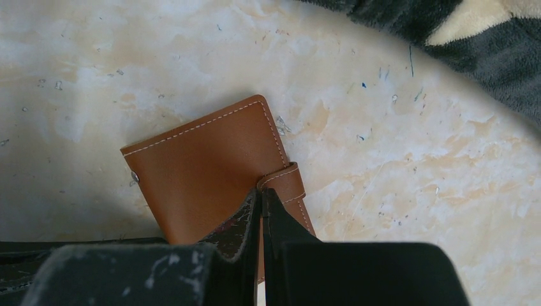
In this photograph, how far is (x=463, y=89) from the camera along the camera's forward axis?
19.9 centimetres

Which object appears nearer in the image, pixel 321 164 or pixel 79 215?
pixel 79 215

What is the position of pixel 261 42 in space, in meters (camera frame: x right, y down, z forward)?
(-0.005, -0.063, 0.154)

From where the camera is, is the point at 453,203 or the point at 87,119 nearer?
the point at 87,119

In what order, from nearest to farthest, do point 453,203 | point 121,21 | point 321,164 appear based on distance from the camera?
point 121,21 → point 321,164 → point 453,203

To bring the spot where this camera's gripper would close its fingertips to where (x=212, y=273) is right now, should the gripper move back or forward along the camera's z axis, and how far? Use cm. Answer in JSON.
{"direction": "back", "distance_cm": 11.6}

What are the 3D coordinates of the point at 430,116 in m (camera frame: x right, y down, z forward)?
(0.114, -0.028, 0.196)

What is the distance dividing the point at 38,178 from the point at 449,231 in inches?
11.22

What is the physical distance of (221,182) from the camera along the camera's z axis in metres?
0.15

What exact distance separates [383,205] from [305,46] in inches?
4.94

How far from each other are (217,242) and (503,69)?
0.17 meters

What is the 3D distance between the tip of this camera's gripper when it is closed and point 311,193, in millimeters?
46

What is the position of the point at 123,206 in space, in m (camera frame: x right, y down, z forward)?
(-0.082, 0.029, 0.152)

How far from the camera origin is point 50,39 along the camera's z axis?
5.03 inches

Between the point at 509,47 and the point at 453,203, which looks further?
the point at 453,203

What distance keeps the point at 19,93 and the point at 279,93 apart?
0.423 ft

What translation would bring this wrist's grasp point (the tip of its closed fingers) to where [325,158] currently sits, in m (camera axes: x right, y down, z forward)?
(0.040, -0.018, 0.031)

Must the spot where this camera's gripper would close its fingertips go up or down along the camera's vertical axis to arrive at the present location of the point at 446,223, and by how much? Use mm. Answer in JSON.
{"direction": "down", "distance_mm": 36}

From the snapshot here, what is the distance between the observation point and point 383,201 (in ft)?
0.66

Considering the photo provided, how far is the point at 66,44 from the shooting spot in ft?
0.43

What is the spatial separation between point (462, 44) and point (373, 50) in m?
0.05

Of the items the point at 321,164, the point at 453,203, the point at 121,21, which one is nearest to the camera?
the point at 121,21

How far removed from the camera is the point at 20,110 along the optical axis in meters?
0.13

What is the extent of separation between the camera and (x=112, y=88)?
0.14 meters

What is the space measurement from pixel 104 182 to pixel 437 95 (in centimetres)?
22.1

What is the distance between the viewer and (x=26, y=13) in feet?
0.41

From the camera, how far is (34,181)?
5.44 inches
